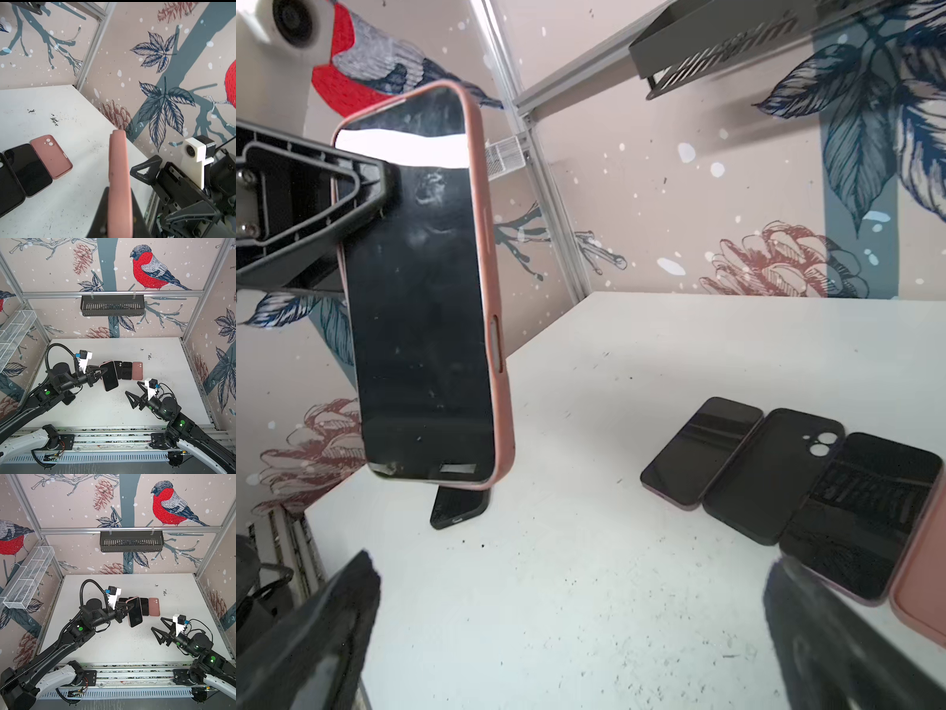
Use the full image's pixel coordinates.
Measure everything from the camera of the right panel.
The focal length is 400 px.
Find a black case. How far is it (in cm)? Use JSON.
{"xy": [774, 474], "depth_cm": 37.9}
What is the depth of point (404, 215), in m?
0.164
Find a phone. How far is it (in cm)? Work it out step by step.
Pixel: (700, 451)
Opposite edges: (679, 430), (724, 464)
Span in pixels = sqrt((724 - 679)**2 + (464 - 430)**2) = 56 px
Physical span ~ 6.4 cm
Distance = focal length * physical span / span in pixels = 400 * 6.4 / 56 = 45.7 cm
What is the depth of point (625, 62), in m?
0.661
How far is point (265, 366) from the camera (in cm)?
63.7
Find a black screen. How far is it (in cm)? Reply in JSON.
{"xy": [424, 308], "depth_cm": 16.4}
